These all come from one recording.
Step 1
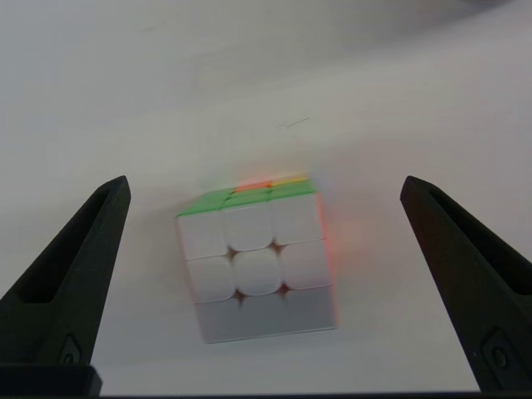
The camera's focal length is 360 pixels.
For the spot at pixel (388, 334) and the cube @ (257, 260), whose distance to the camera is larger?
spot at pixel (388, 334)
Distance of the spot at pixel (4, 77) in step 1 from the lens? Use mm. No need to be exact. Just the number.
188
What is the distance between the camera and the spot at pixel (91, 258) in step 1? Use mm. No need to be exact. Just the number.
86
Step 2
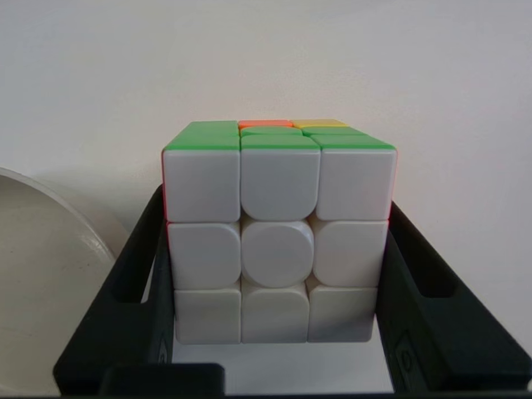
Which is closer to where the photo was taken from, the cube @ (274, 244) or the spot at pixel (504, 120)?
cube @ (274, 244)
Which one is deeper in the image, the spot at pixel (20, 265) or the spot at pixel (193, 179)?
spot at pixel (20, 265)
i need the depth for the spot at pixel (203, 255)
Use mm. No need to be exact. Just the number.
99
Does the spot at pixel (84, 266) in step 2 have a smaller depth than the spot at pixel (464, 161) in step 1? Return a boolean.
true
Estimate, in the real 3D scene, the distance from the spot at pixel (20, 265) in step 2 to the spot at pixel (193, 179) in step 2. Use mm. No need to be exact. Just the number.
117
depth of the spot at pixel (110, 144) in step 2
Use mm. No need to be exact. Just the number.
174
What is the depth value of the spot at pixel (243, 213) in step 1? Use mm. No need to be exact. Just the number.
137
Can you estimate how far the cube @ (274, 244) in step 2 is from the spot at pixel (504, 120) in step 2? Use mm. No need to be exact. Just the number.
164
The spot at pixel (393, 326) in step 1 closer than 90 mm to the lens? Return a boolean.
false
